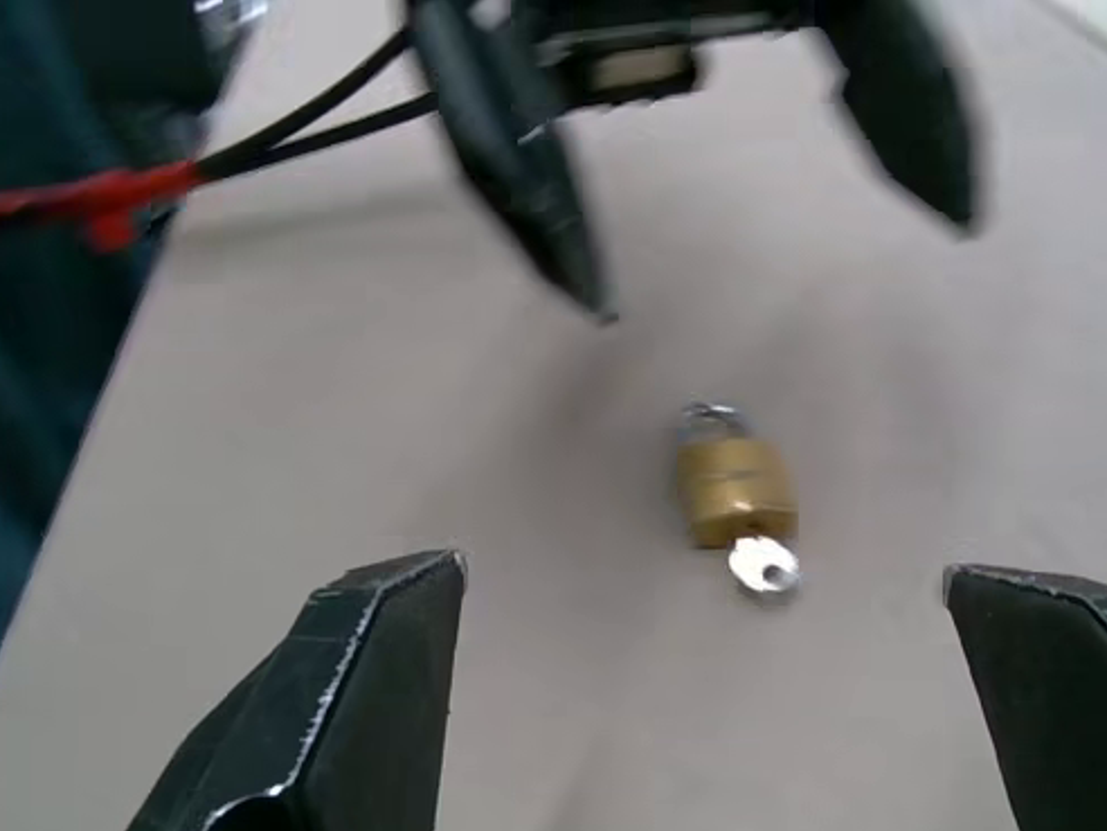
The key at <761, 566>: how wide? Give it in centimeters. Close to 1.4 centimeters.
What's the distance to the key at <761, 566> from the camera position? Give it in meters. 0.183 meters, roughly.
